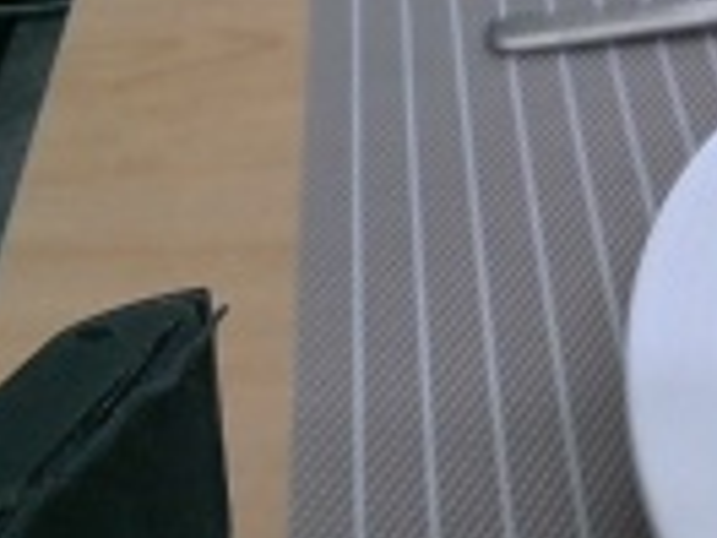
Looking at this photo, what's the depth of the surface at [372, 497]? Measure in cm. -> Roughly 21 centimetres from the viewpoint.
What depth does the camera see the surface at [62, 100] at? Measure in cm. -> That's 30 centimetres.
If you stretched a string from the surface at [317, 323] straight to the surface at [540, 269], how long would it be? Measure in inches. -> Around 2 inches, point to point.
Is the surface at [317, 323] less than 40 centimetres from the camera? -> Yep
